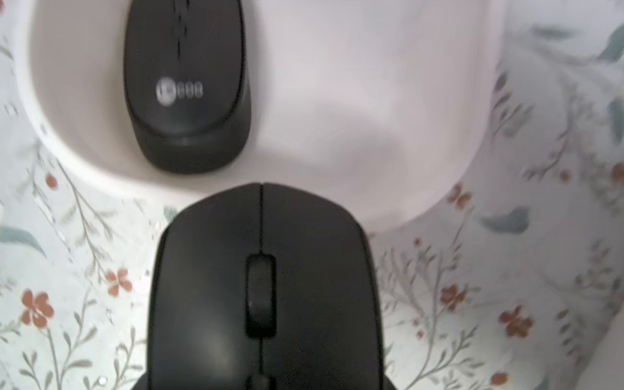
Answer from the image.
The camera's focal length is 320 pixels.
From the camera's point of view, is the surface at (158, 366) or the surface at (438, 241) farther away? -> The surface at (438, 241)
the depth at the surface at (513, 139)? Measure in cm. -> 19.6cm
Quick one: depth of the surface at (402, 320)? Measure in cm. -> 17.8cm
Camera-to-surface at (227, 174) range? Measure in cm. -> 17.1cm
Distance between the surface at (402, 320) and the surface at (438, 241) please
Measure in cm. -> 4.5cm
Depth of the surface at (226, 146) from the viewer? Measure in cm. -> 14.7cm
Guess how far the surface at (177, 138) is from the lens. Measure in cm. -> 13.6cm
